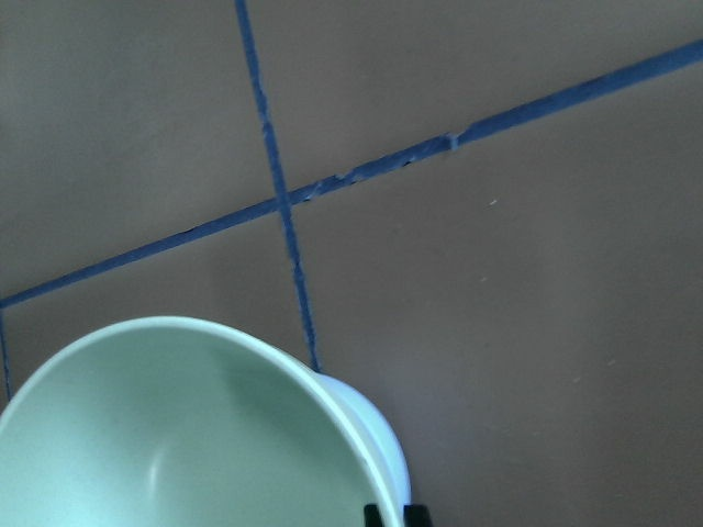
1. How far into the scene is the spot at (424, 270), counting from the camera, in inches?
11.8
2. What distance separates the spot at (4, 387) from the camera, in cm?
52.3
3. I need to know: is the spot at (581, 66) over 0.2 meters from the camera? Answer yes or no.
yes
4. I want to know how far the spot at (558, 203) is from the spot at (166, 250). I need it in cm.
29.4
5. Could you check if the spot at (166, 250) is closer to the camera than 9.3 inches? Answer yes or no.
no
